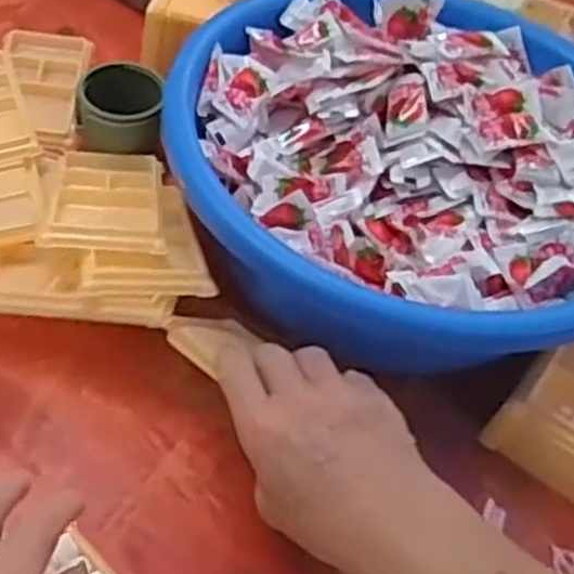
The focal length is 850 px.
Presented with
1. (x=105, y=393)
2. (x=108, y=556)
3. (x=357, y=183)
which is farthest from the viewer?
(x=357, y=183)

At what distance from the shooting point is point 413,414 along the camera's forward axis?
0.564 meters

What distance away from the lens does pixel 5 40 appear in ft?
2.330

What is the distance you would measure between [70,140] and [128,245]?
170 millimetres

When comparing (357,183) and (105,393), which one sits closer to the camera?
(105,393)

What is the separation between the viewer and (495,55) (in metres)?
0.642

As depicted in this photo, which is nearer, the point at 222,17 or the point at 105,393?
the point at 105,393

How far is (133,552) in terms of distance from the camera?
0.472m

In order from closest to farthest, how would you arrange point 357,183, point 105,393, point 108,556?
point 108,556 < point 105,393 < point 357,183

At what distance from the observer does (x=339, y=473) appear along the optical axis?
16.07 inches

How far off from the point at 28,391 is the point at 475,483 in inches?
11.02

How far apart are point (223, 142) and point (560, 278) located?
0.733 feet

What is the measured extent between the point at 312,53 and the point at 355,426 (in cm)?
30.0

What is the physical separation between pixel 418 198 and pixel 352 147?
5.6cm

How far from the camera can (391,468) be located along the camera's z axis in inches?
16.22

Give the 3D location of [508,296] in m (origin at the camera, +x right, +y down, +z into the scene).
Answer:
(0.132, 0.005, 0.559)

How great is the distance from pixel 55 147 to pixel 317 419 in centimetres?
33.1

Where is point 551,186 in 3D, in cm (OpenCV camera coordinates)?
(16.7, -6.6, 58.7)

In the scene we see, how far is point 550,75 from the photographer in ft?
2.063

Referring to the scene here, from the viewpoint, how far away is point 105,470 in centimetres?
49.4

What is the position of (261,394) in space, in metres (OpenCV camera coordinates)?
(-0.014, 0.054, 0.437)

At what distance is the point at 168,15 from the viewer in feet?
2.160
